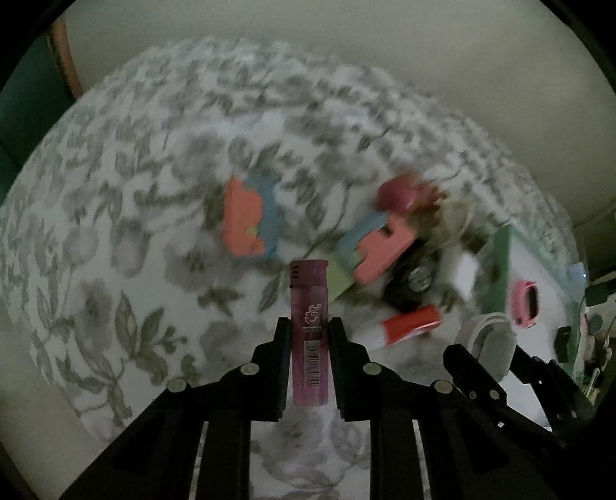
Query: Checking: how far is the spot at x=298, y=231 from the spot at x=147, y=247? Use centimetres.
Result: 13.8 cm
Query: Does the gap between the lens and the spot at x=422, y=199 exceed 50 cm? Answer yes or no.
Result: no
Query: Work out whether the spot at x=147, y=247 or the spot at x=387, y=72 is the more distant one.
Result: the spot at x=387, y=72
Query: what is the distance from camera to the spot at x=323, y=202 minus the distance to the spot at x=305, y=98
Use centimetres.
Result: -5.0 cm
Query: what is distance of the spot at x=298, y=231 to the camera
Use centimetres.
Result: 20.1 cm
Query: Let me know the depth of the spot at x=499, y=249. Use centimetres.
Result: 21.5 cm
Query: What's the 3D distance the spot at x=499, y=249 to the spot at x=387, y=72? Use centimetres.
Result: 38.4 cm
